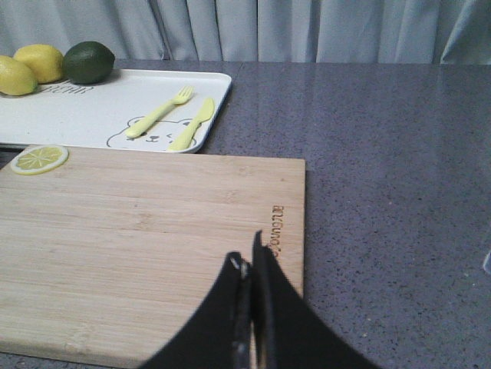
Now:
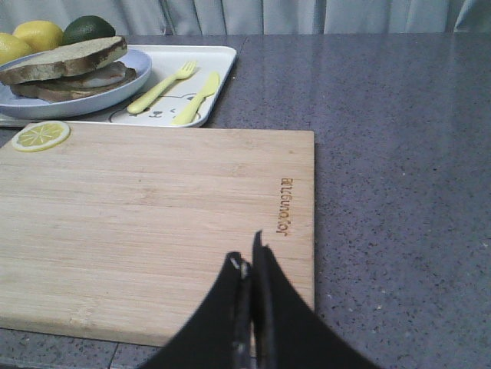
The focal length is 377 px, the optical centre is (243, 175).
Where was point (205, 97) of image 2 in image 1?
[201, 122]
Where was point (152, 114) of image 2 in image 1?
[149, 138]
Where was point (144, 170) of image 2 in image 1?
[140, 195]
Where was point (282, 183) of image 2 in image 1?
[274, 210]
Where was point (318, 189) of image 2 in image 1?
[308, 216]
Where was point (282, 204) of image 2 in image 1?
[273, 232]
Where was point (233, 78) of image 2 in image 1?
[228, 104]
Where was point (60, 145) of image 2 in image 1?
[58, 169]
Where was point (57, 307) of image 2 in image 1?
[52, 332]
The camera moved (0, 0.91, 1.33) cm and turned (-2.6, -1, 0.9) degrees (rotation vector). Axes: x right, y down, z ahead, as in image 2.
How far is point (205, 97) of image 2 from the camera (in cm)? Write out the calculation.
Same point in image 1: (201, 122)
Lens distortion: small
With the camera's turn undone = (201, 122) rotated by (2.6, 1, -0.9) degrees = (206, 105)
Shift in y = 105 − 97 = 8 px, too small to triangulate
Depth by eye ≈ 50.5 cm
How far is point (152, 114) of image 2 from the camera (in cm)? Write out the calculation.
Same point in image 1: (149, 138)
Lens distortion: small
With the camera's turn undone = (149, 138) rotated by (2.6, 1, -0.9) degrees = (155, 122)
Shift in y = 122 − 114 = 8 px, too small to triangulate
Depth by eye ≈ 47.9 cm
